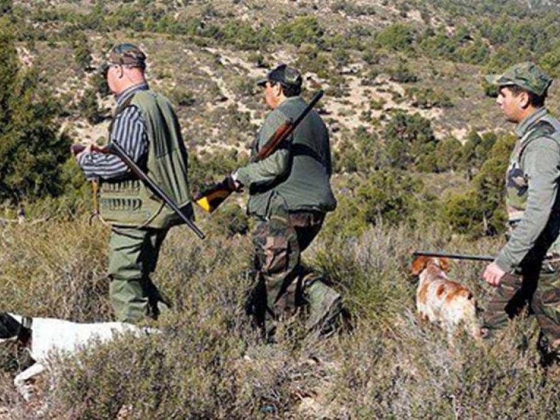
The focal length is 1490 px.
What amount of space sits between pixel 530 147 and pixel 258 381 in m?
1.71

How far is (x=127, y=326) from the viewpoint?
759 cm

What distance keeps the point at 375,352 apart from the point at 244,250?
5.07 m

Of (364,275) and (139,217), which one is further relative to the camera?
(364,275)

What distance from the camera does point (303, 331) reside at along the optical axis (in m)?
8.65

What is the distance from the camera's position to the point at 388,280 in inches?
424

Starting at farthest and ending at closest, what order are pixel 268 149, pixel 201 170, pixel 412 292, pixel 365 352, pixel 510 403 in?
1. pixel 201 170
2. pixel 412 292
3. pixel 268 149
4. pixel 365 352
5. pixel 510 403

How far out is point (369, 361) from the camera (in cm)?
676

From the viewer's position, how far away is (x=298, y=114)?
8915mm

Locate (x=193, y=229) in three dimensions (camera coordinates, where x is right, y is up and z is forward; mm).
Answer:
(-475, -105, 8146)

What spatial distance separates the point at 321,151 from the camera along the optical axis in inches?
369

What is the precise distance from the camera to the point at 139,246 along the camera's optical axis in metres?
7.98

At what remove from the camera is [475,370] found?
19.8 feet

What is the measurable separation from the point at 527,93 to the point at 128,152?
2083mm

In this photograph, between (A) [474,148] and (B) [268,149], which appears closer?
(B) [268,149]

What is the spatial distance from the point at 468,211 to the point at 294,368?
29.7 m

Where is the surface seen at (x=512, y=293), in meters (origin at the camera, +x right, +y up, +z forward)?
(1.22, -0.44, 7.80)

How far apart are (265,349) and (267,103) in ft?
7.06

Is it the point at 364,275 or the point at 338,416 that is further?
the point at 364,275

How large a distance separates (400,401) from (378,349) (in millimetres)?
919

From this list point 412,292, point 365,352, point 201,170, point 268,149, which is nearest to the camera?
point 365,352

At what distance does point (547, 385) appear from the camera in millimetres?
5931

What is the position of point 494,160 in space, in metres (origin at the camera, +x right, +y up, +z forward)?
(5.16, 1.19, 35.87)
